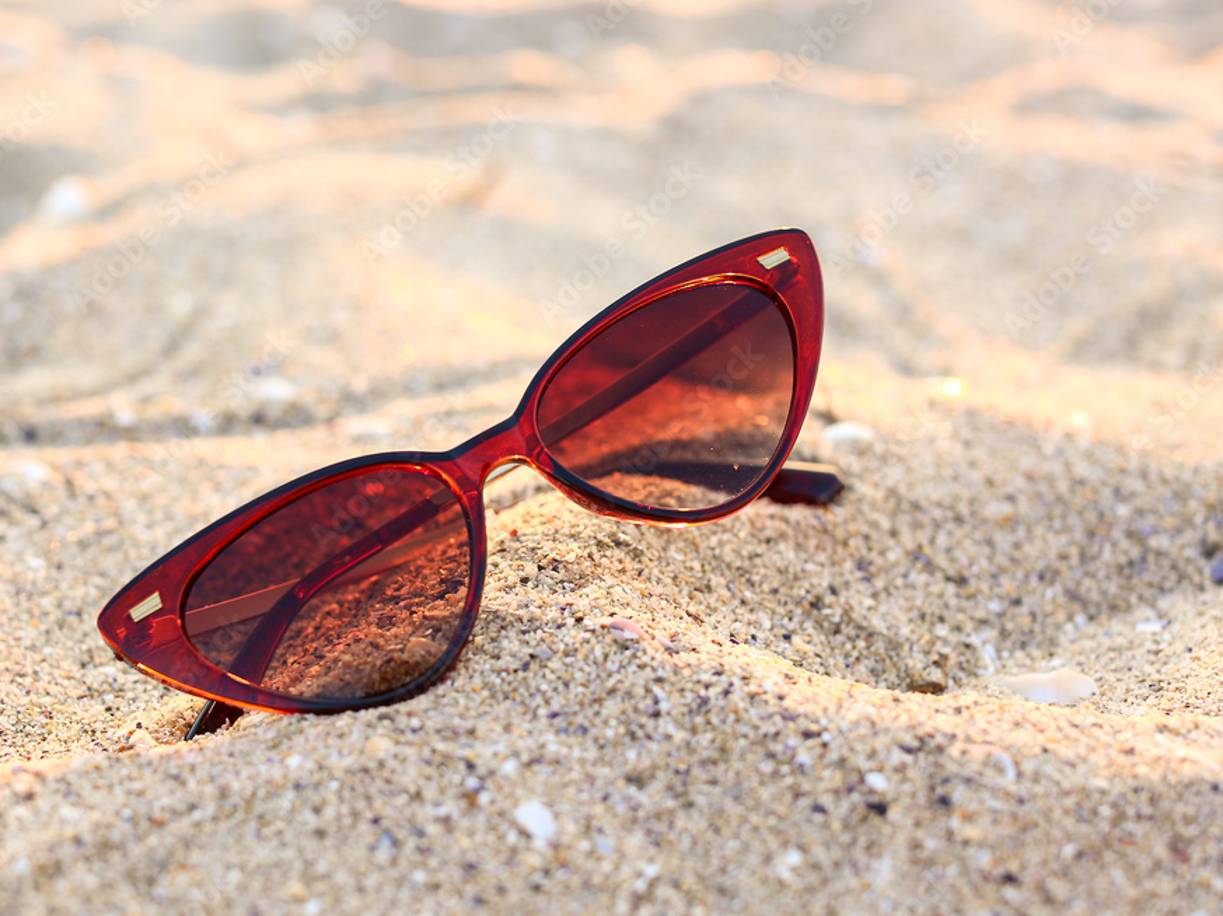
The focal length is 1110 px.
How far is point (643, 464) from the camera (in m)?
0.221
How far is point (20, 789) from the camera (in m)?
0.170
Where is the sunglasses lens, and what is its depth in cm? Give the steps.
Position in the image: (339, 590)
Edge pixels: (196, 649), (468, 537)
Size in the image = √((468 − 196)² + (649 − 537)²) = 294 px
Actual size ≈ 5.1 cm
Distance = focal length × actual size / size in the image = 1110 × 5.1 / 294 = 19.3 cm
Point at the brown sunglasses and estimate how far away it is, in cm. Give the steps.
Position in the image: (419, 516)
Edge pixels: (144, 672), (823, 320)
Size in the image = √((823 − 144)² + (672 − 320)²) = 765 px
Actual size ≈ 13.8 cm
Distance = focal length × actual size / size in the image = 1110 × 13.8 / 765 = 20.0 cm
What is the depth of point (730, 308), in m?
0.222
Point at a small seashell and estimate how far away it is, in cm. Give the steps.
Position in the image: (1051, 687)
Edge pixels: (995, 682), (1096, 688)
Size in the image = √((1096 − 995)² + (688 − 682)²) = 101 px
Actual size ≈ 1.9 cm
Distance = focal length × actual size / size in the image = 1110 × 1.9 / 101 = 20.9 cm
